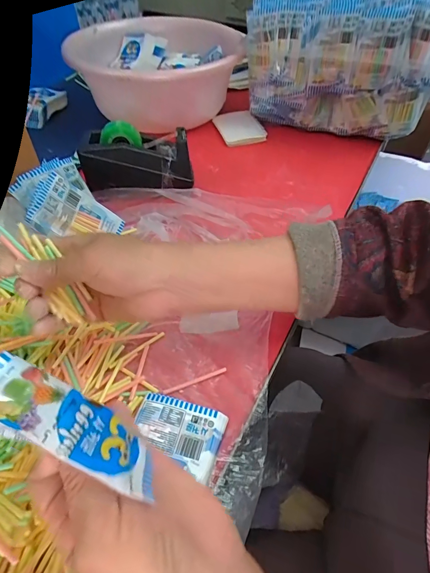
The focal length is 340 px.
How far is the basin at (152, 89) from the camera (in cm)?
64.8
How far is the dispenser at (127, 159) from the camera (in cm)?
46.5
